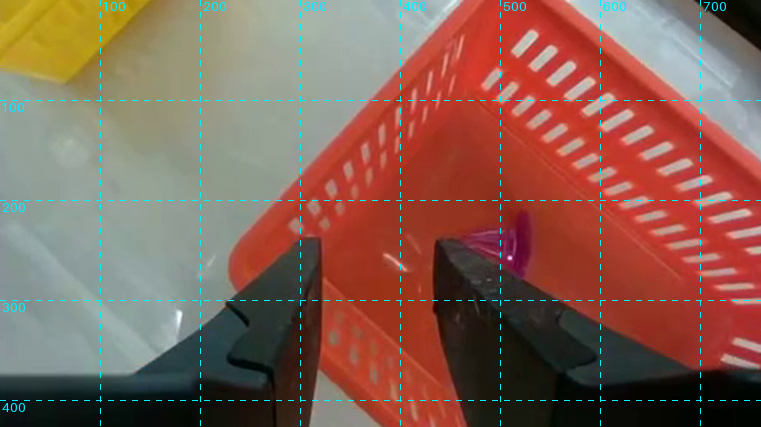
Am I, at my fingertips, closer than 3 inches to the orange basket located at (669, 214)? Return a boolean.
false

